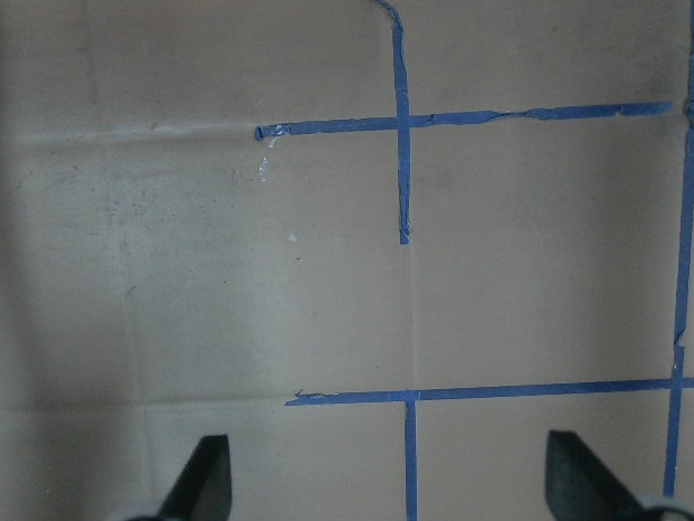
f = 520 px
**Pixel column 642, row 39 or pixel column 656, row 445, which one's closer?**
pixel column 642, row 39

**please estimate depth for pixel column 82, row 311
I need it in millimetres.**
about 458 millimeters

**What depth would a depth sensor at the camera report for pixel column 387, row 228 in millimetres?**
about 444 millimeters

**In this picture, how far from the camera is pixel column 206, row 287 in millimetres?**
about 454 millimeters

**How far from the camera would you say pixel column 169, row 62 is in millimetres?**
about 421 millimeters

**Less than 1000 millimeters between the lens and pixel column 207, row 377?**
yes

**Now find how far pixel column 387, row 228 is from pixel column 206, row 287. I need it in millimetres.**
about 166 millimeters

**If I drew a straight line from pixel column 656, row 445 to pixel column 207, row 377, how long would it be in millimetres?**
about 418 millimeters

